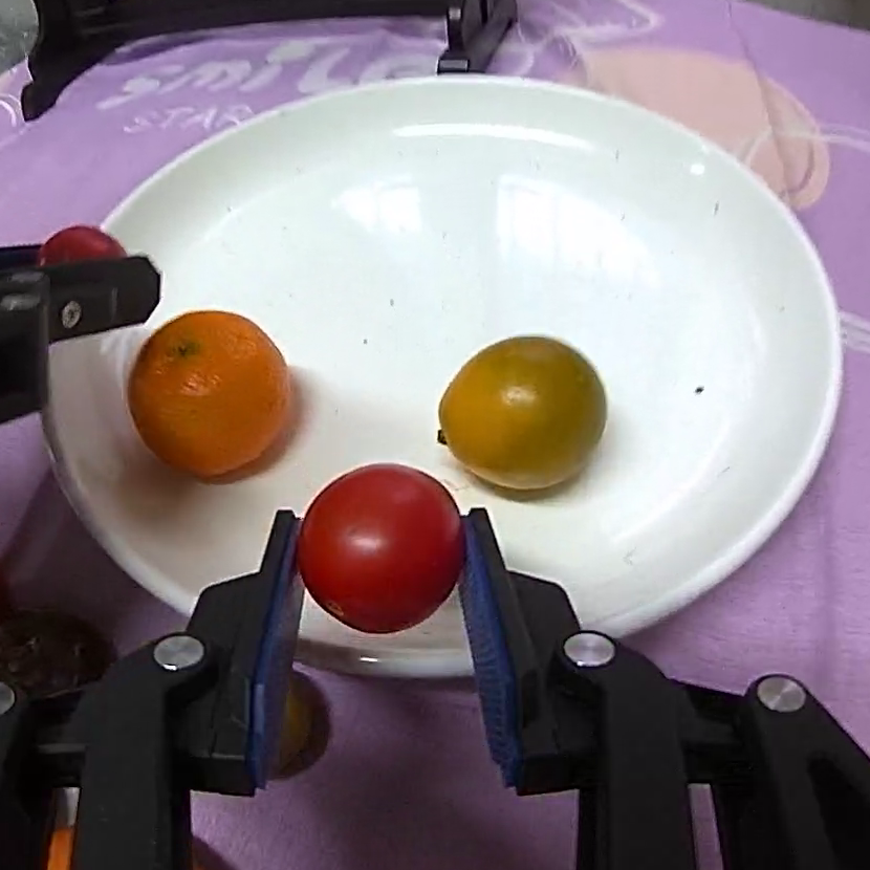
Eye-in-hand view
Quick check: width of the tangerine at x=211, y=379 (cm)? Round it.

4 centimeters

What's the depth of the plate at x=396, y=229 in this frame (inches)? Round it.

10 inches

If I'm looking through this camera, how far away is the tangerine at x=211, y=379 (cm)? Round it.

16 centimeters

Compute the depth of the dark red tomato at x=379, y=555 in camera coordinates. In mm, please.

100 millimeters

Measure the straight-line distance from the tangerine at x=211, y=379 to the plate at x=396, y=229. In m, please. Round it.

0.12 meters

